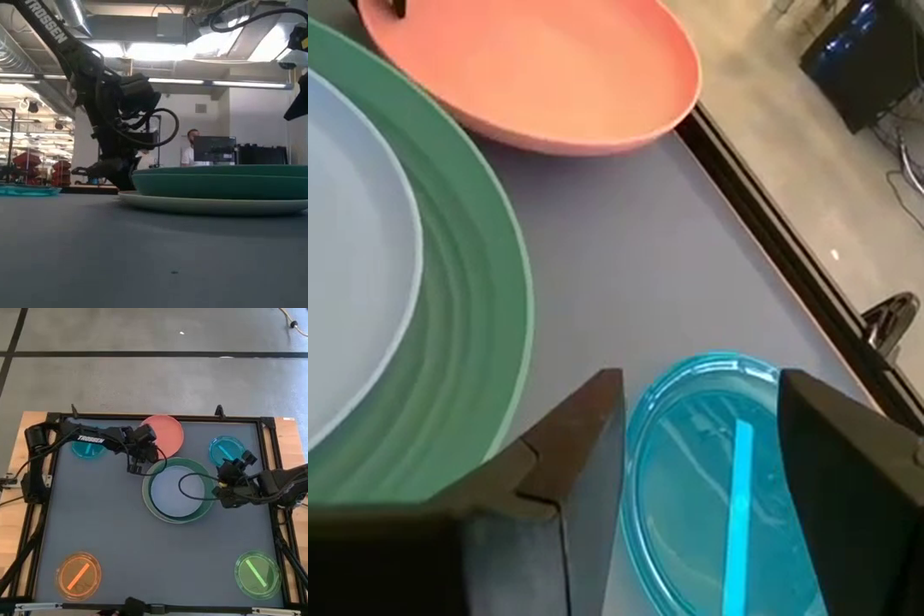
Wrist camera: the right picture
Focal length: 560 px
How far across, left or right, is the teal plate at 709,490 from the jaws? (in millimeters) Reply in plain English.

To line the gripper up with the teal plate at 709,490, it needs to move 17 mm right.

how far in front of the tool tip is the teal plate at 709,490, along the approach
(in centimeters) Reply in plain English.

The forward distance from the fingertips along the approach axis to the teal plate at 709,490 is 13.4 cm.

